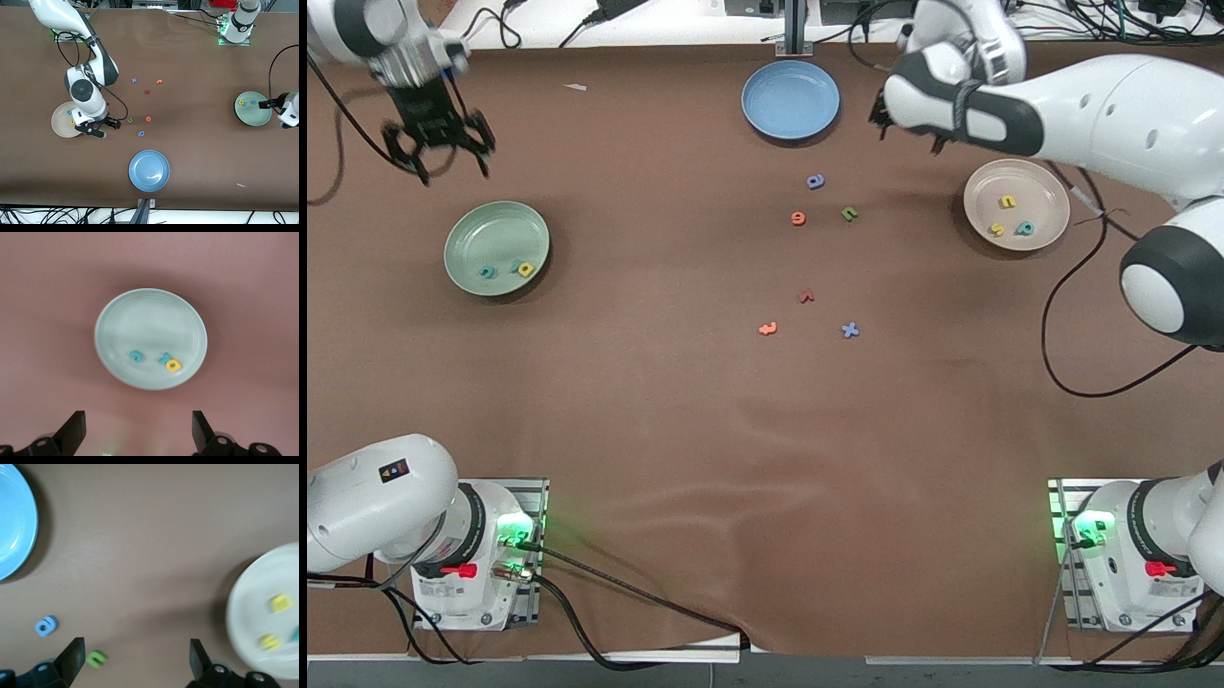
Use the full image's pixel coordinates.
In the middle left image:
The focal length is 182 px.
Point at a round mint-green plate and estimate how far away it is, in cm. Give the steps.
Position in the image: (149, 311)
Endpoints: (94, 339), (207, 339)
Apparent size = 207 - 94 = 113 px
Actual size ≈ 19.8 cm
Depth = focal length × actual size / apparent size = 182 × 19.8 / 113 = 31.9 cm
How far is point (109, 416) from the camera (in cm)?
45.9
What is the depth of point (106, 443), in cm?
51.4
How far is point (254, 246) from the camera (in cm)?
25.8
